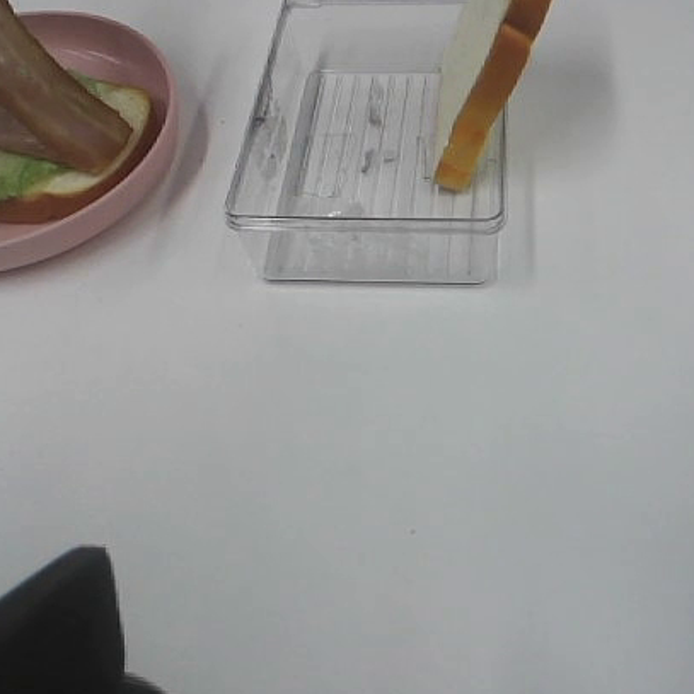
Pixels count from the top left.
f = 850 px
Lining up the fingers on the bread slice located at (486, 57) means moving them 3.9cm to the right and 6.7cm up.
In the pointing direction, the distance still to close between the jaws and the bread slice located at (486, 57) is 31.3cm.
